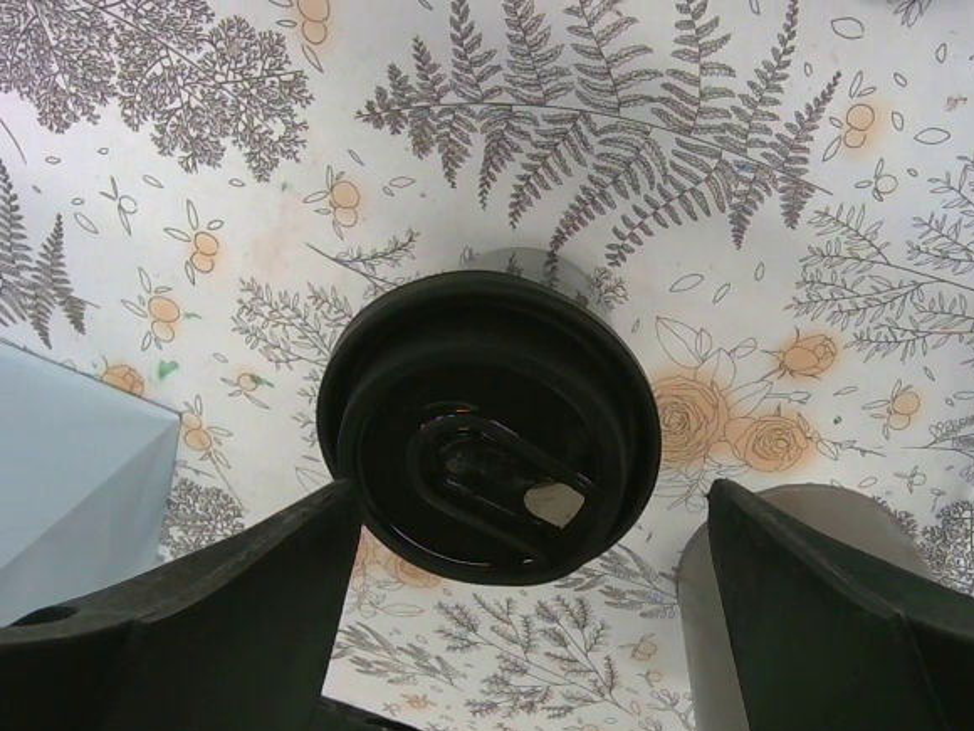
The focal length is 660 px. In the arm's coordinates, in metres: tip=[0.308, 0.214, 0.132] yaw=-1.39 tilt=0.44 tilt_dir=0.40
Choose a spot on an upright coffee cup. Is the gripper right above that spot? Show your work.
Upright coffee cup: at (487, 429)
Spot straight below the gripper: (537, 470)
Error right in the picture ≈ -0.011 m
Error up in the picture ≈ 0.010 m
Picture right, in the arm's axes = (cos(yaw), sin(yaw)) = (cos(-1.39), sin(-1.39)) = (0.180, -0.984)
Picture up, in the arm's axes = (-sin(yaw), cos(yaw)) = (0.984, 0.180)
Move = error right × picture right + error up × picture up = -0.011 × (0.180, -0.984) + 0.010 × (0.984, 0.180) = (0.008, 0.013) m
New position = tip + move = (0.308, 0.214) + (0.008, 0.013) = (0.316, 0.227) m
Length of the move = √(0.008² + 0.013²) = 0.015 m
Lined up (within 0.02 m)? 0.015 < 0.02, so yes
